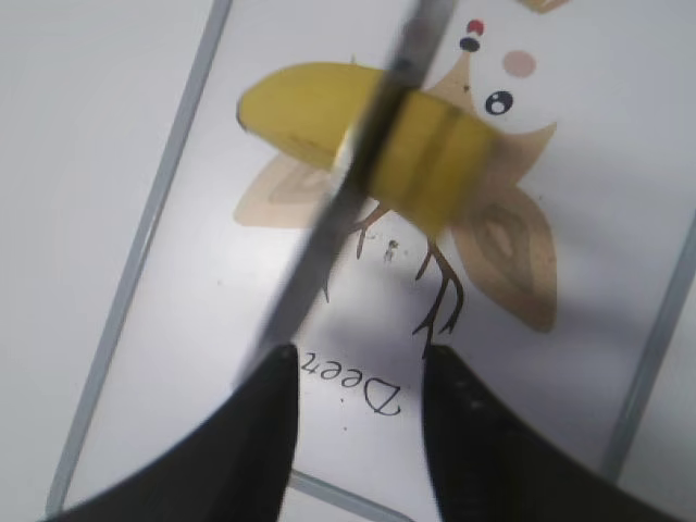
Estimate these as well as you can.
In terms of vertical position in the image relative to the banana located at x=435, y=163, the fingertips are further down.
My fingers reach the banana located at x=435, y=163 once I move 0.03 metres to the right, 0.03 metres up and 0.09 metres forward.
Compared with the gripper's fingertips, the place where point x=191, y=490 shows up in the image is lower.
